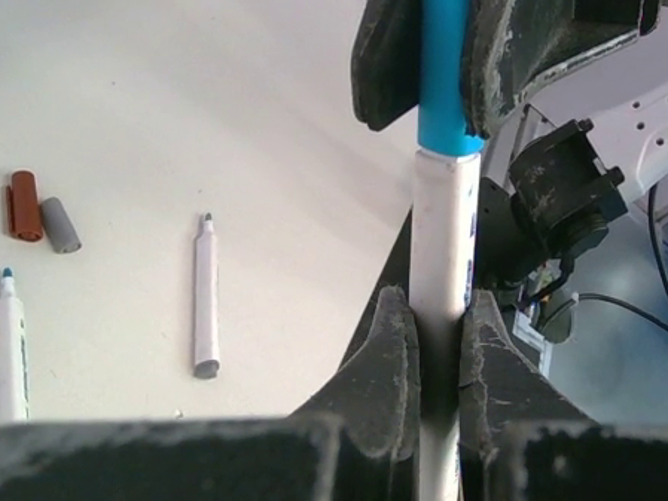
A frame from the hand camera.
**So how far away from us is the brown cap at (24, 205) in this picture?**
It's roughly 37.5 centimetres from the lens.

**Distance from camera: which is greater, the grey cap at (58, 225) or the blue cap at (448, 67)?**
The grey cap, by depth.

**In this image, which is closer: the table at (42, 15) or the white pen at (445, 240)?**
I'd say the white pen.

**Guess how far the lone pen at (204, 298) is from the lens.**
39.8 centimetres from the camera.

**Tell me the distance between the blue cap at (448, 67) and the table at (42, 15).**
Somewhere around 43.3 centimetres.

**Please tell me the depth of the point at (234, 274) as seen from the camera.**
Close to 42.6 centimetres.

